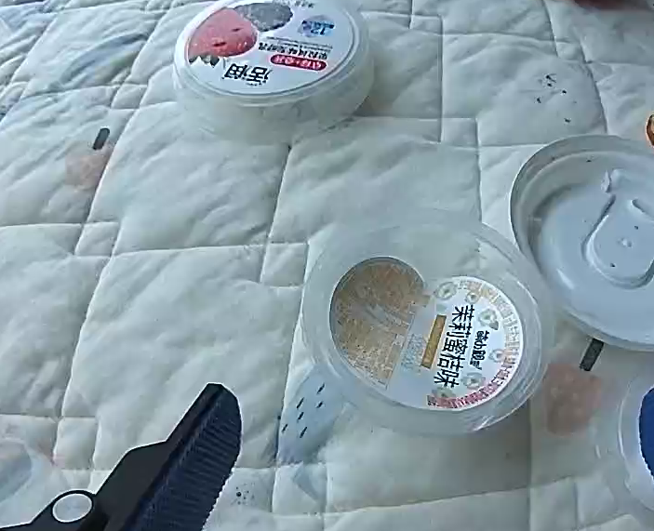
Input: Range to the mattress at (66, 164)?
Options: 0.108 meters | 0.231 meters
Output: 0.231 meters
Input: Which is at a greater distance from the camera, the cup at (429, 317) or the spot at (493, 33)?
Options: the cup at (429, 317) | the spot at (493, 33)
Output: the spot at (493, 33)
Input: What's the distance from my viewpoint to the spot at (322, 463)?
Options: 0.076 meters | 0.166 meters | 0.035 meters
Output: 0.166 meters
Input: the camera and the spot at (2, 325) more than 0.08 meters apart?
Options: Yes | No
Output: Yes
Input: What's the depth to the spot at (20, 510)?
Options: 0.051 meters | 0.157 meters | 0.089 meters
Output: 0.157 meters
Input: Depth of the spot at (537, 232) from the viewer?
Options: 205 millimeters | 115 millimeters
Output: 205 millimeters
